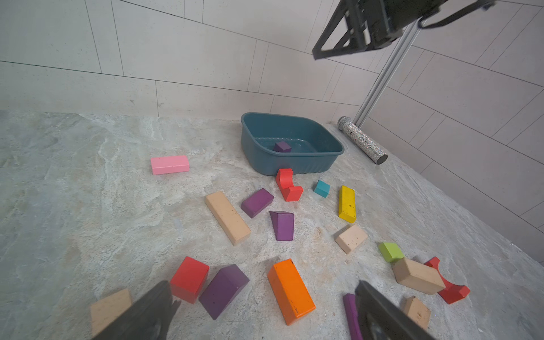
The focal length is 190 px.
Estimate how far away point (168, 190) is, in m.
0.31
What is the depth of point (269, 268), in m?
0.26
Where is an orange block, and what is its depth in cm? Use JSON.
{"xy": [293, 298], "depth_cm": 21.8}
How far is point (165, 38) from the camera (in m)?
0.40
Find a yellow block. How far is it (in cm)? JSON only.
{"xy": [346, 207], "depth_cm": 37.8}
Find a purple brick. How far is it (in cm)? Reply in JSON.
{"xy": [229, 281], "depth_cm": 21.0}
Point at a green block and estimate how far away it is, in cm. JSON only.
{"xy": [391, 253], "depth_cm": 32.4}
